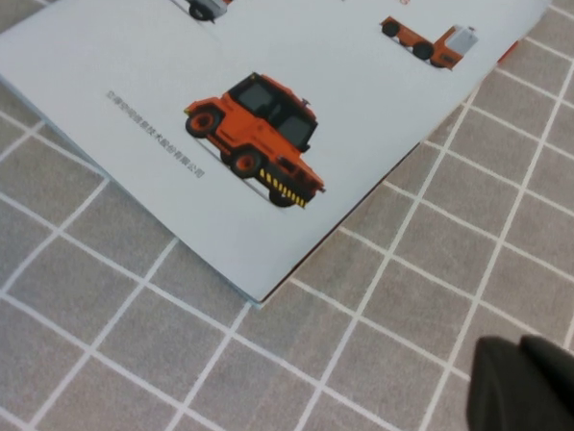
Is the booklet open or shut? The booklet is lying shut.
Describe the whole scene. A white booklet with pictures of orange vehicles and some Chinese text lies on a surface of grey-brown tiles with pale grout lines. A blurry dark object, probably part of the gripper, shows in the bottom right corner.
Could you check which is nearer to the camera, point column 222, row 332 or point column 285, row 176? point column 222, row 332
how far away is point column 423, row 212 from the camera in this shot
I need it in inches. 12.6 in
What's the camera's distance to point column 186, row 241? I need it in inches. 11.3 in
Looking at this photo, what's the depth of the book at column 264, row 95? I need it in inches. 13.3 in
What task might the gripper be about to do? Possibly picking up the booklet
